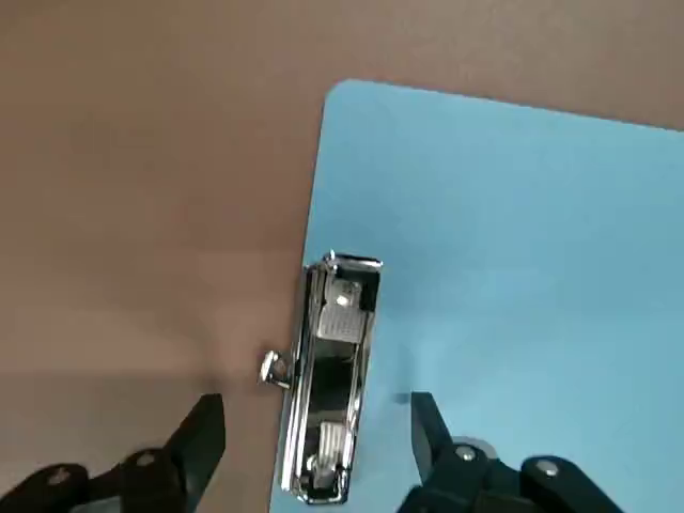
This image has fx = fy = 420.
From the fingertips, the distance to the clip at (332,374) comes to 1.2 cm.
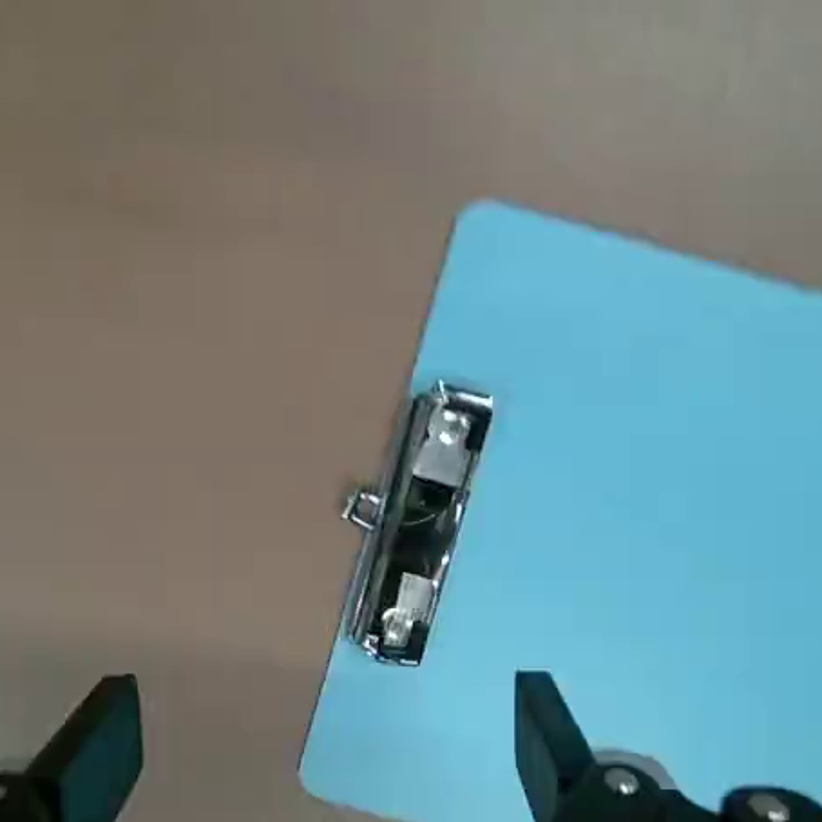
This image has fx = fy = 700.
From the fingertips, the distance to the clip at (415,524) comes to 9.0 cm.
